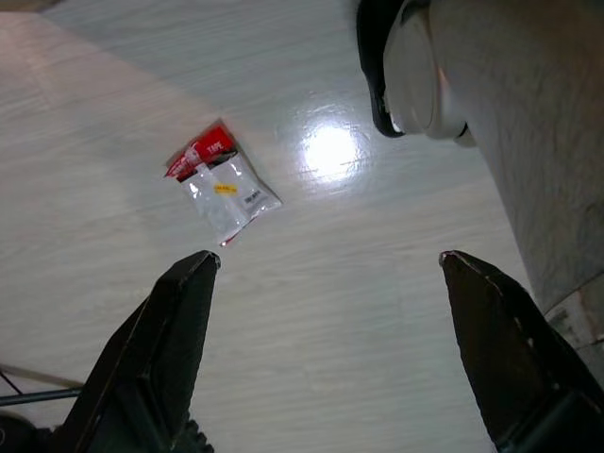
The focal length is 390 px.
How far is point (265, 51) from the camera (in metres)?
0.507

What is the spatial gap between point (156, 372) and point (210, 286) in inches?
1.53

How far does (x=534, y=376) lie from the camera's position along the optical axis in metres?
0.068

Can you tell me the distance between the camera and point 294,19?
0.488 metres

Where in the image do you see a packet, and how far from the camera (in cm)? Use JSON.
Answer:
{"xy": [219, 180], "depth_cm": 59.4}

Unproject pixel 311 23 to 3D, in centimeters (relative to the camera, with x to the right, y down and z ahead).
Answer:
(0.7, -25.8, 49.0)

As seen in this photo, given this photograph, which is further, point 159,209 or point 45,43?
point 159,209

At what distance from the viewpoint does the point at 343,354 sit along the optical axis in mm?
796

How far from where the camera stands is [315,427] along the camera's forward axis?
88.4 cm

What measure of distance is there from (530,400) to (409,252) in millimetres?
609

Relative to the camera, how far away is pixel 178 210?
63.0 centimetres

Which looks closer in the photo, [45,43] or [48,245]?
[45,43]

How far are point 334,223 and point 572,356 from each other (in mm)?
577

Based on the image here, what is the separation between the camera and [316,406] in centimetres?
85.9

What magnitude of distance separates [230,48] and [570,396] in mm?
532

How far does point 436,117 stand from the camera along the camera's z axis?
8.70 inches

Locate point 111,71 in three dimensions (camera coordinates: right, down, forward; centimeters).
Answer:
(-26.2, -20.8, 51.7)

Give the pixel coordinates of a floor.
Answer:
(311,320)

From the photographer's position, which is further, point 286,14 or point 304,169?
point 304,169
